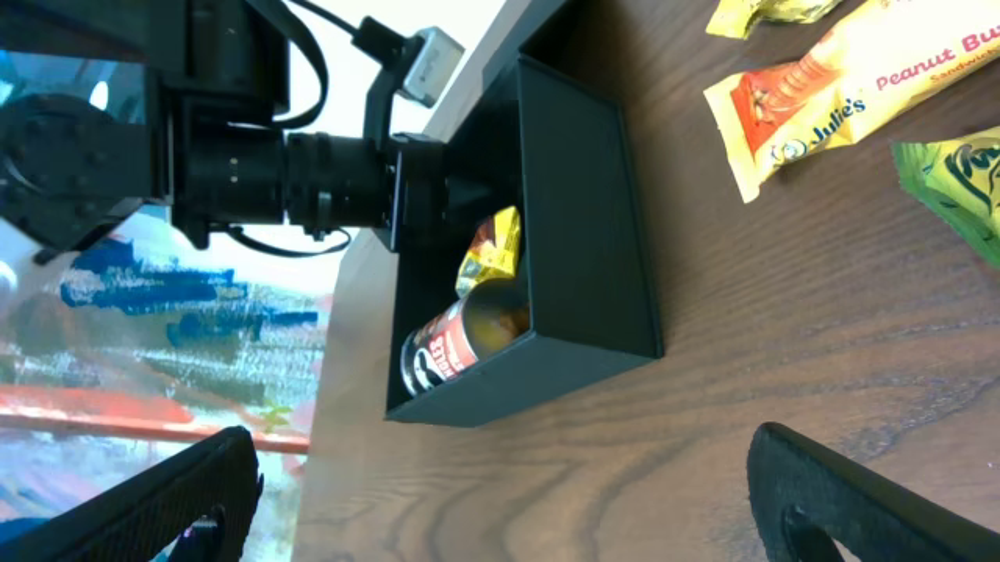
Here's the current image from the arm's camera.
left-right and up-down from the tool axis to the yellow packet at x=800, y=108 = Right: 12 centimeters, up: 5 centimeters.
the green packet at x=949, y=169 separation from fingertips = 15 centimeters.
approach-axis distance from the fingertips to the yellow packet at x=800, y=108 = 14 centimeters.
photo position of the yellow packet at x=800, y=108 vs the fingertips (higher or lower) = Higher.
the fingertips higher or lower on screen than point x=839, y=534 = Higher.
